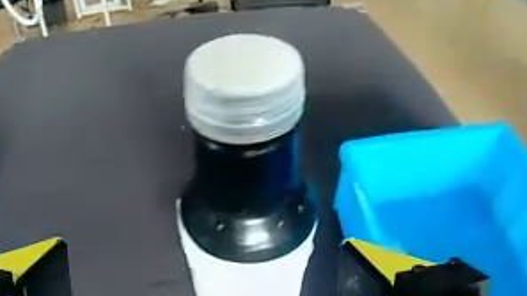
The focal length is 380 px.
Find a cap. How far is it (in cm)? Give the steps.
Pixel: (243, 80)
Opposite edges: (185, 89), (304, 89)
Size in the image = 304 - 185 = 119 px
Real size ≈ 3.9 cm
Depth = focal length · real size / size in the image = 380 · 3.9 / 119 = 12.5 cm
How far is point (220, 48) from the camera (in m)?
0.131
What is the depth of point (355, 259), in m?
0.090
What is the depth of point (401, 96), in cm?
42.9
